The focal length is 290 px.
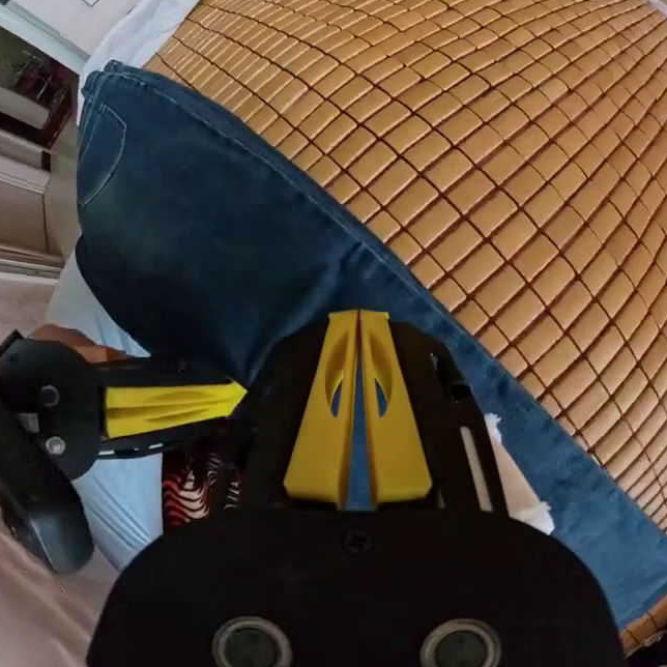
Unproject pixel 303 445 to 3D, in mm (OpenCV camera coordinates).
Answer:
(-8, 28, 71)

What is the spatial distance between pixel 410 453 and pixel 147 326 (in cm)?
30.1

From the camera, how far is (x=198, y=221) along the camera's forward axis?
24.5 centimetres

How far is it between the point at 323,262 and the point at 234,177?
120 millimetres

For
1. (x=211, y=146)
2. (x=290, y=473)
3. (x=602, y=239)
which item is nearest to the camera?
(x=290, y=473)

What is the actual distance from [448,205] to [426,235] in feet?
0.11

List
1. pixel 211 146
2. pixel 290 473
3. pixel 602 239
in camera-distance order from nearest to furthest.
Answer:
pixel 290 473, pixel 602 239, pixel 211 146

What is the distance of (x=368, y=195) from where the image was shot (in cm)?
22.4

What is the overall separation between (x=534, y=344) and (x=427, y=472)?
0.20 m

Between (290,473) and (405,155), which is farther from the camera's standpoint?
(405,155)

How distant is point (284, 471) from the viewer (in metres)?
0.07

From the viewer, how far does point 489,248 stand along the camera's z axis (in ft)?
0.66

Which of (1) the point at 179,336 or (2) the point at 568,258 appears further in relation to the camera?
(1) the point at 179,336

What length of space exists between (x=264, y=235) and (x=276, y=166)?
0.06 m

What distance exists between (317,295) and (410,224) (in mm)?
96

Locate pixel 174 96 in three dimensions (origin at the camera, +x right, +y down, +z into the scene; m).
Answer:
(-0.201, -0.276, 0.245)

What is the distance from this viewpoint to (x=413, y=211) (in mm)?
215

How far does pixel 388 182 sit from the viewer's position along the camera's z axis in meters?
0.22

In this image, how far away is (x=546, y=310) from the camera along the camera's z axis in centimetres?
19.2

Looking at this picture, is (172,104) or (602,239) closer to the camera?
(602,239)

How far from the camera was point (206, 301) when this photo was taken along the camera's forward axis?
0.817ft

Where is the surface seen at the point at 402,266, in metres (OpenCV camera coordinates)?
(0.053, -0.052, 0.215)

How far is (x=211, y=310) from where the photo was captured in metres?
0.25
